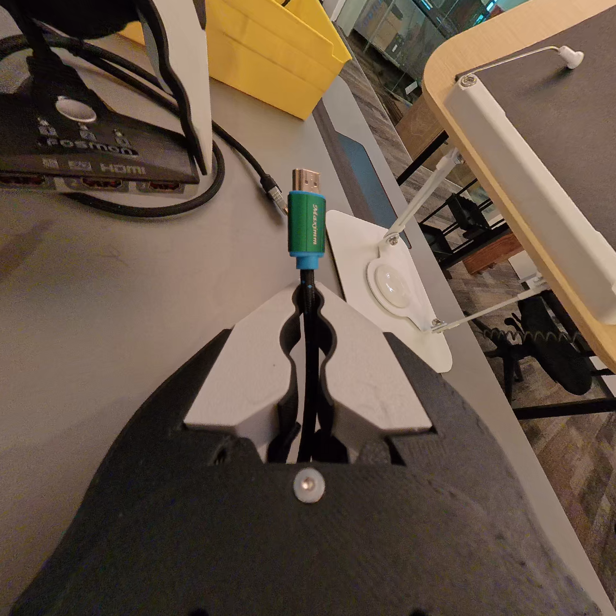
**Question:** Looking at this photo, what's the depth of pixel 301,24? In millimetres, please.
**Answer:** 306

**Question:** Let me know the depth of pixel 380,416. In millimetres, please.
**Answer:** 67

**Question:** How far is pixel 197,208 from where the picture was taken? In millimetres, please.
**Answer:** 236

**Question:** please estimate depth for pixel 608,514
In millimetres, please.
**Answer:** 1844

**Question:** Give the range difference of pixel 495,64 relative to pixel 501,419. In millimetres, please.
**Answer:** -126

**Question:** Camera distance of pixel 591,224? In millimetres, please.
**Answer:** 178

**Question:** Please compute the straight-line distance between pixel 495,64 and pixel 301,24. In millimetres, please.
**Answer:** 227

